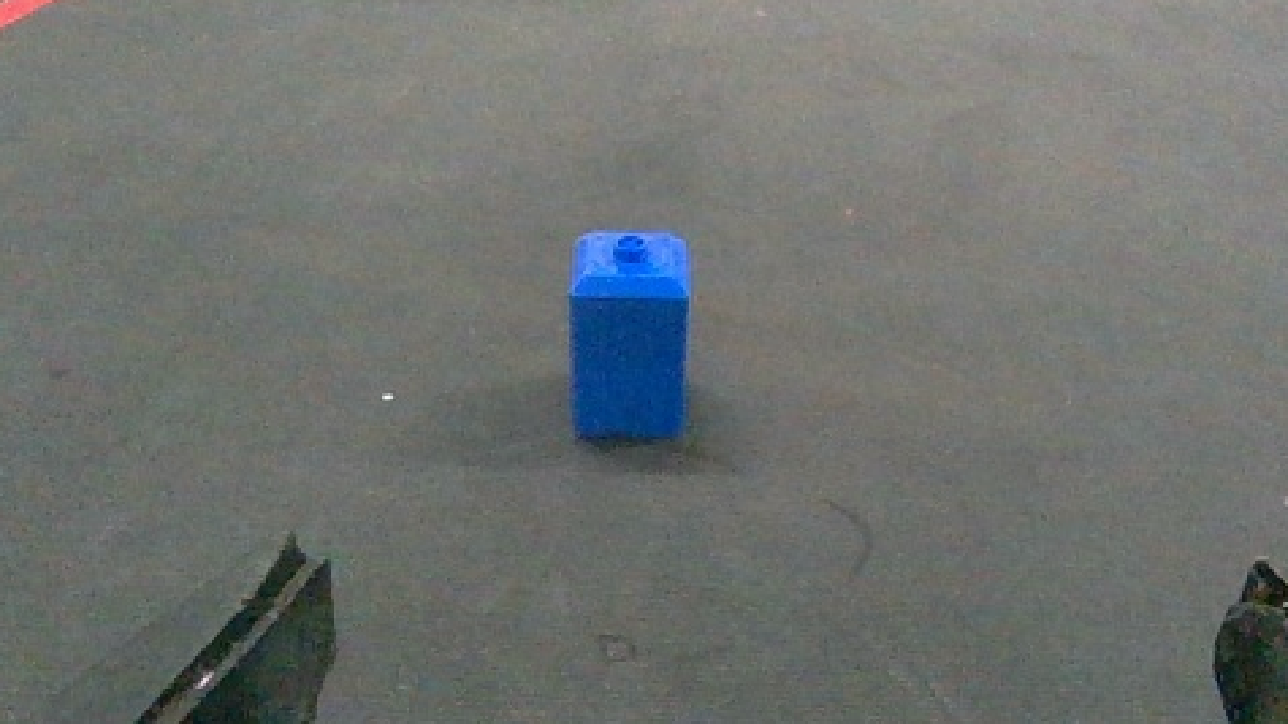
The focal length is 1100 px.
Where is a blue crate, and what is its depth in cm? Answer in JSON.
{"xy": [630, 288], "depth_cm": 42.0}
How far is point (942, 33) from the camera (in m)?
0.985
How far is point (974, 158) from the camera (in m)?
0.741
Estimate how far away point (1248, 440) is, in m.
0.475
